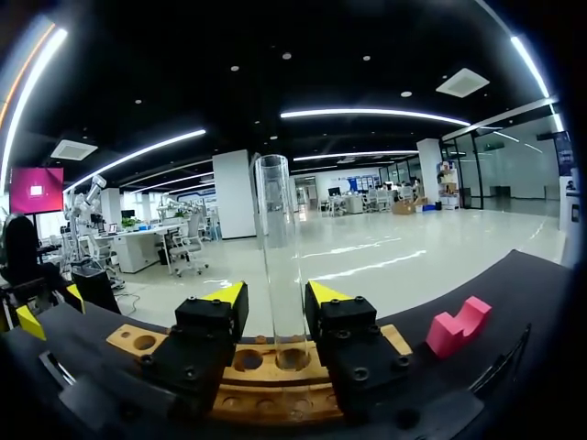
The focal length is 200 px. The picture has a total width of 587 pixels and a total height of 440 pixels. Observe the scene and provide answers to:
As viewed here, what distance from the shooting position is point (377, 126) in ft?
14.19

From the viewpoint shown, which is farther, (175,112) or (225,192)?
(225,192)

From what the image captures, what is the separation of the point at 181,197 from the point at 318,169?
423.1cm

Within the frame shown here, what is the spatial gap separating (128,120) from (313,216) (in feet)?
17.25

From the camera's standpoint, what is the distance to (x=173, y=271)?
282.8cm

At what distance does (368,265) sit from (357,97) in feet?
9.60

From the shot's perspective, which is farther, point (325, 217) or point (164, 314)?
point (325, 217)

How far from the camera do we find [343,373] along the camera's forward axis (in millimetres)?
45

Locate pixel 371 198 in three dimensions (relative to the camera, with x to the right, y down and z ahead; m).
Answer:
(2.859, -0.482, 5.738)

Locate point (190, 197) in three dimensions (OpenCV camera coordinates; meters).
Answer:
(-2.713, -0.476, 5.326)

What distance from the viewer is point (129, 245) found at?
8.944 ft

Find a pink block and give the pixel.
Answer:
[459,325]

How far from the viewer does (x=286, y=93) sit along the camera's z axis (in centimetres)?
279.2

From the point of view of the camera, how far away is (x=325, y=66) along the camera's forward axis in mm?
2188

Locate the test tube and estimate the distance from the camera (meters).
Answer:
(279, 257), 0.094 meters

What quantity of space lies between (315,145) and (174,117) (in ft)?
12.39

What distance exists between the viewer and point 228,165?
491.0 cm

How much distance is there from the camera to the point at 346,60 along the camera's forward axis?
6.681ft
